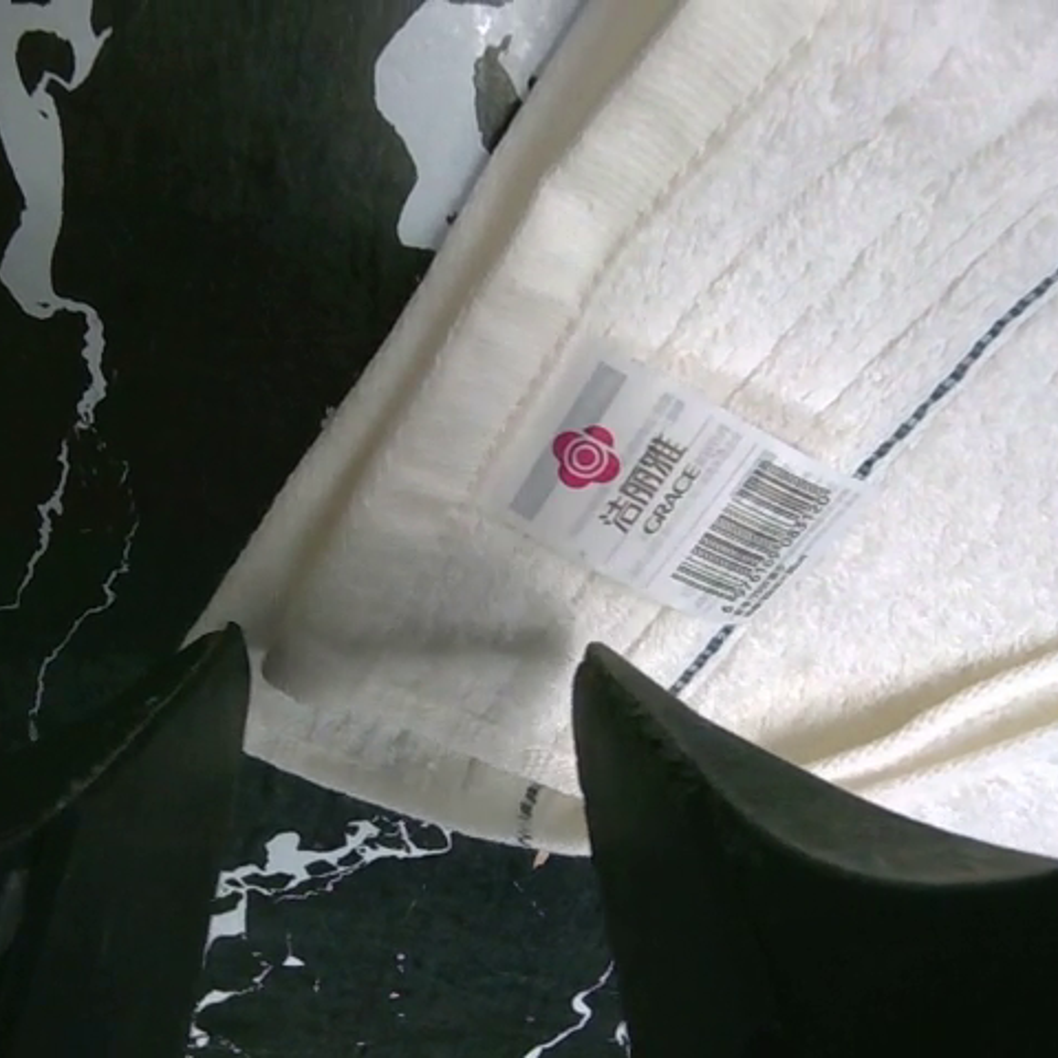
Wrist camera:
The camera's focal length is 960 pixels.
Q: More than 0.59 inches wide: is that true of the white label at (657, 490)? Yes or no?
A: yes
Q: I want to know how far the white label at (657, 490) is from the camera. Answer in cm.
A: 15 centimeters
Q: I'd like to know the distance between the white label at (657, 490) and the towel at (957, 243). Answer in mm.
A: 53 millimeters
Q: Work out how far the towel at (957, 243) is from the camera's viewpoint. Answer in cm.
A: 13 centimeters
